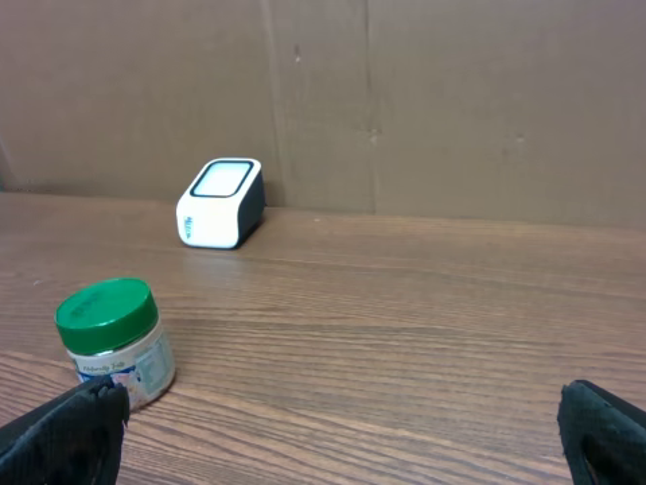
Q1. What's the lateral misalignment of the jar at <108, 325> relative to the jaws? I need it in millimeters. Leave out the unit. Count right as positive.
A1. -168

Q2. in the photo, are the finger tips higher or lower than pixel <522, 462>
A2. higher

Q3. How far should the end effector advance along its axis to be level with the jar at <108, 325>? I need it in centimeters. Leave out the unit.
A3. 17.4

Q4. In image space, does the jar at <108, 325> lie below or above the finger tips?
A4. above

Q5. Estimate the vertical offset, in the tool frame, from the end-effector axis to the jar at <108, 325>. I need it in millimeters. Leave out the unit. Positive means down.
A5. 105

